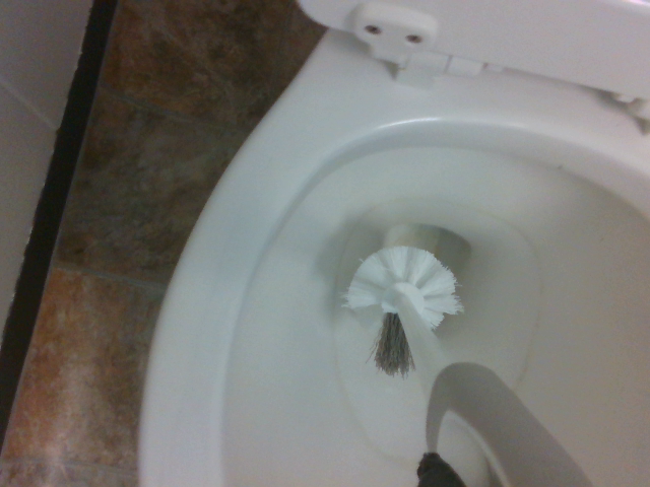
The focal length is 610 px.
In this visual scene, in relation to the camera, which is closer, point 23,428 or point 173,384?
point 173,384

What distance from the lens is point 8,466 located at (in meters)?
0.611

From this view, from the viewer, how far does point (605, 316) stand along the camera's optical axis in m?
0.420

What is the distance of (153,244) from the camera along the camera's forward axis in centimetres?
66.3

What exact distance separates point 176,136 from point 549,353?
44.9cm

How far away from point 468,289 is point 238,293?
0.290 m

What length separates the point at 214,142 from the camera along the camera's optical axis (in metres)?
0.691

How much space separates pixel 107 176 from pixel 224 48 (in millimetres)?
199

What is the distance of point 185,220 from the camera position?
672 mm

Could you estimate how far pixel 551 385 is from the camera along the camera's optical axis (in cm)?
45.3

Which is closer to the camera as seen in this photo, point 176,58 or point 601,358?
point 601,358

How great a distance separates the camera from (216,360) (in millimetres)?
275

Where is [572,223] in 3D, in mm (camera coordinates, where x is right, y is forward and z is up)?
(168, 424, 8)

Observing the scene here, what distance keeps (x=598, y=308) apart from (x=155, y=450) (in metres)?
0.307

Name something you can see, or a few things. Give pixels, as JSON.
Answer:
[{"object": "small dark tuft", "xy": [392, 346]}]

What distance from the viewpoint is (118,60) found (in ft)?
2.249

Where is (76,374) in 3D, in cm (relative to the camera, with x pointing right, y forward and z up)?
(-25.5, 63.4, -14.2)

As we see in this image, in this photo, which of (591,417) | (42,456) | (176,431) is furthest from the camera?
(42,456)
